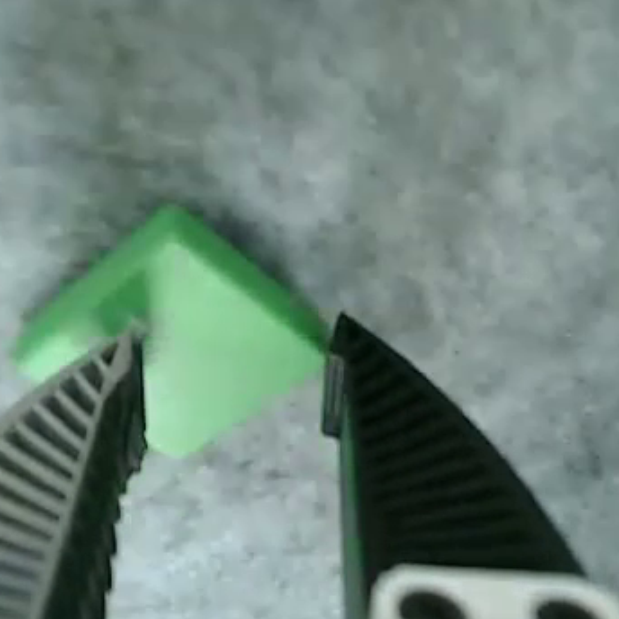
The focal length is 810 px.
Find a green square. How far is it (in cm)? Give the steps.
Pixel: (229, 344)
Endpoints: (85, 276), (257, 412)
Span in pixels = √((257 - 85)² + (412 - 276)²) = 219 px
Real span ≈ 3.6 cm
Distance from the camera = focal length · real span / span in pixels = 810 · 3.6 / 219 = 13.3 cm
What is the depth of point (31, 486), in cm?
9.2
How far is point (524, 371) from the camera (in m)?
0.15
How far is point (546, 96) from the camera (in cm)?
11.7
